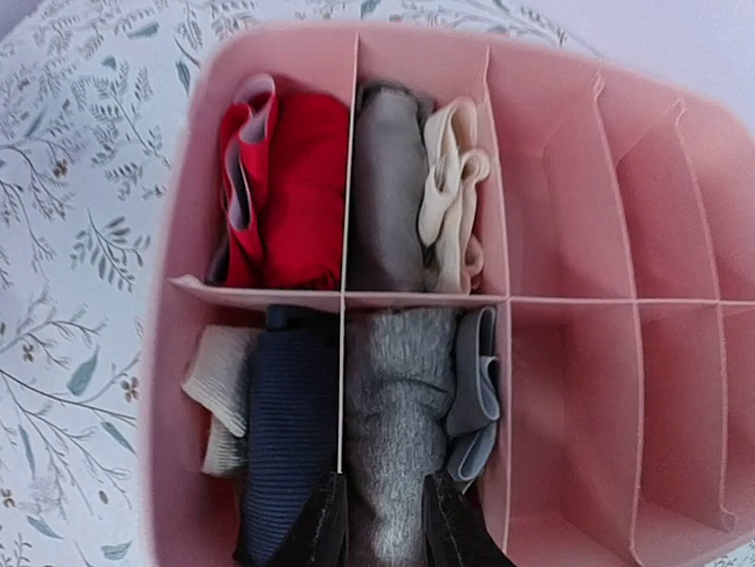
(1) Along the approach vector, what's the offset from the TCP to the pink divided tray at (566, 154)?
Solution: 143 mm.
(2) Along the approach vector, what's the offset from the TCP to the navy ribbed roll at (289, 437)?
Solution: 36 mm.
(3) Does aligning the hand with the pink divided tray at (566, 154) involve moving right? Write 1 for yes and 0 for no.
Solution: 1
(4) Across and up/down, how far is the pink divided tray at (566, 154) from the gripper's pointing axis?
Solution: Right 101 mm, up 66 mm.
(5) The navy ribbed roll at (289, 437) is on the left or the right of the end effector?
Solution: Left.
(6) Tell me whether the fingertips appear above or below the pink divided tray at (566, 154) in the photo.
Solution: Below.
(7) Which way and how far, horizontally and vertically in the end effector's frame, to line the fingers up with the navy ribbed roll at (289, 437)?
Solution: Left 34 mm, down 21 mm.
